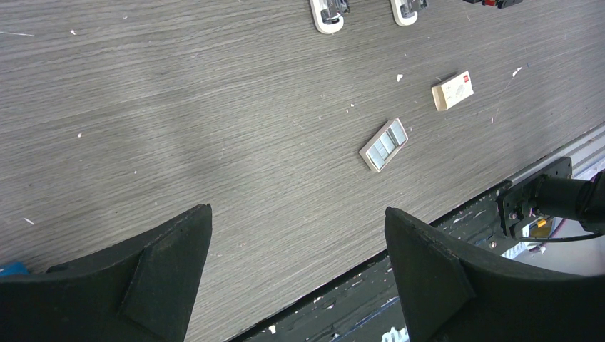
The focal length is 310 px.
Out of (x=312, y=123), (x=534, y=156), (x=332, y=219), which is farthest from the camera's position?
(x=534, y=156)

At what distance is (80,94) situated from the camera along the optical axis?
0.730 feet

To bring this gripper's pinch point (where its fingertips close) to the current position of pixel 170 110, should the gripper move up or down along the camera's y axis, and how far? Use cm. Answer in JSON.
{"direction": "up", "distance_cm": 6.9}

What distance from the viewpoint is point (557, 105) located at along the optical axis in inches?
20.20

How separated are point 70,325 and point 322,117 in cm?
27.7

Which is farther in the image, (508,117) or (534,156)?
(534,156)

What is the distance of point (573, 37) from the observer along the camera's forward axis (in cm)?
51.2

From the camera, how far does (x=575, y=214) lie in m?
0.438

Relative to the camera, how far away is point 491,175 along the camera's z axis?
1.487ft

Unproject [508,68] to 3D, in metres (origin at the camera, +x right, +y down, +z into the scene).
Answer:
(0.299, -0.152, 0.443)

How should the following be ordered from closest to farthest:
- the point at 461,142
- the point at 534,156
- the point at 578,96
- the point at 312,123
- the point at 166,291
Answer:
the point at 166,291, the point at 312,123, the point at 461,142, the point at 534,156, the point at 578,96

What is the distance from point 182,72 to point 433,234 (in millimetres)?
230

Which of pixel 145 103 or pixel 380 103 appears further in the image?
pixel 380 103

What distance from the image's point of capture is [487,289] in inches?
2.63

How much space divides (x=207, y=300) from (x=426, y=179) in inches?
11.38

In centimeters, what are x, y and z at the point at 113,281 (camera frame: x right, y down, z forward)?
(-4.4, 2.5, 7.1)

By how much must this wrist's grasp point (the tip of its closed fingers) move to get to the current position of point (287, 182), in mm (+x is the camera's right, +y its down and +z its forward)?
(-13, -8, 155)

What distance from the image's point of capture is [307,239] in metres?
0.323

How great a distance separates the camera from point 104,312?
6.8cm

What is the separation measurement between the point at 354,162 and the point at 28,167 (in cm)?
27.9

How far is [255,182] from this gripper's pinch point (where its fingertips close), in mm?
147

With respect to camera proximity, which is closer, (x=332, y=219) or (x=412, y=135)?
(x=332, y=219)

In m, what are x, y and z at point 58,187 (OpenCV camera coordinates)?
(-0.178, 0.010, 0.222)

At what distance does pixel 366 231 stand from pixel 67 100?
0.997ft

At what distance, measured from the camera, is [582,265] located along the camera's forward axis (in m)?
0.616

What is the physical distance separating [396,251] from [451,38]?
0.359 meters

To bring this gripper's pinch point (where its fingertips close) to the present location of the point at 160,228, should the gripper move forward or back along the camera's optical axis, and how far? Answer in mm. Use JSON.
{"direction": "back", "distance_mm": 41}
